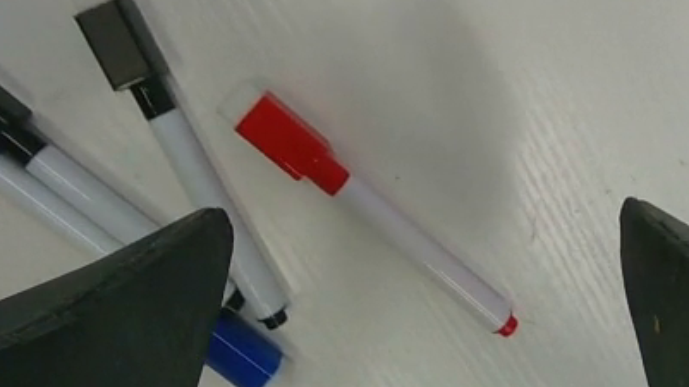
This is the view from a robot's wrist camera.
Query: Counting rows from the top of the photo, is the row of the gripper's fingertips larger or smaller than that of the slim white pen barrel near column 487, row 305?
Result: smaller
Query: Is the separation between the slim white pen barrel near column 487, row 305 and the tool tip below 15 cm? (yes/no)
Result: yes
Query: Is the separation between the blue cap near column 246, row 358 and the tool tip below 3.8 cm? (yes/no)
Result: no
